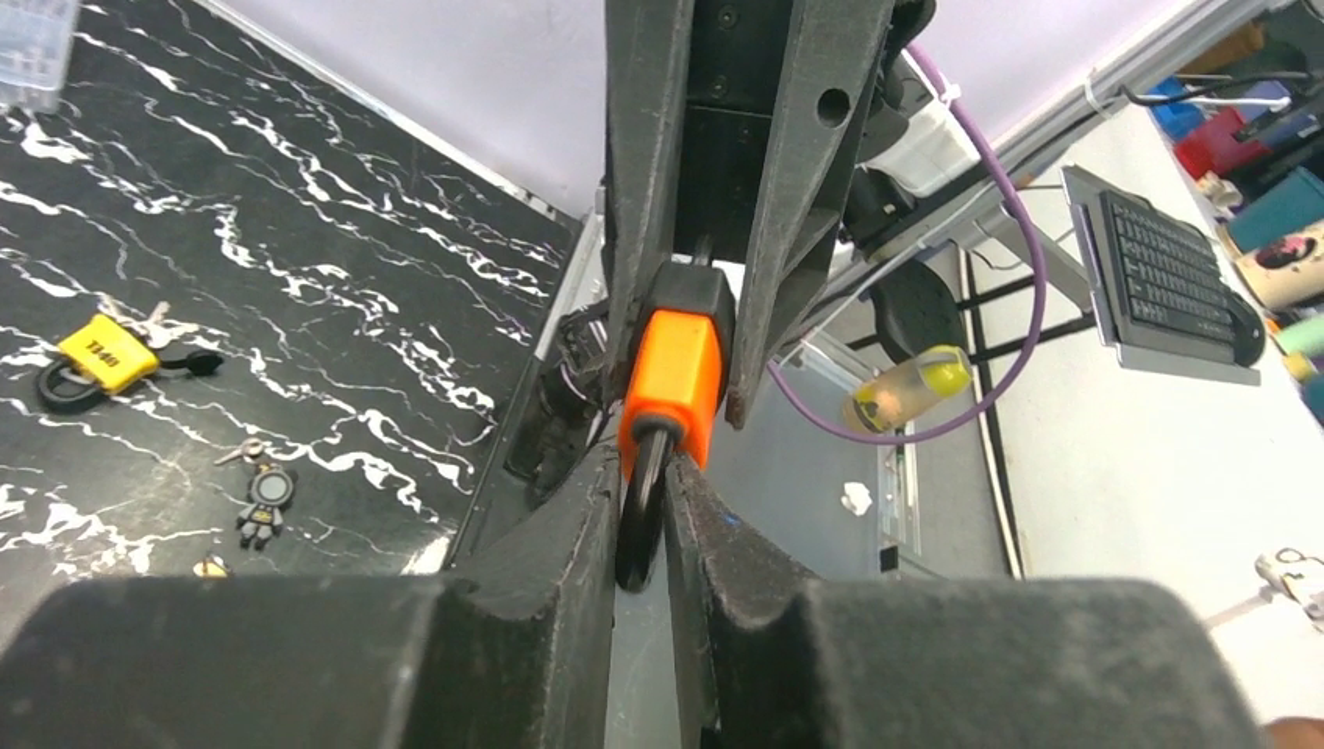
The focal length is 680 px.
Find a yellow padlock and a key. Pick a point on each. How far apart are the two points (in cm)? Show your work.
Yellow padlock: at (103, 350), depth ≈ 45.9 cm
Key: at (250, 448), depth ≈ 50.7 cm
Gap in the image plane ≈ 10.3 cm
Depth gap = 50.7 - 45.9 = 4.8 cm
Straight-line distance = √(gap in the image plane² + depth gap²) = √(10.3² + 4.8²) = 11.4 cm
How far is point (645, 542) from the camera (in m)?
0.125
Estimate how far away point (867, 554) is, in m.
0.838
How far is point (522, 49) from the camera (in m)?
0.696
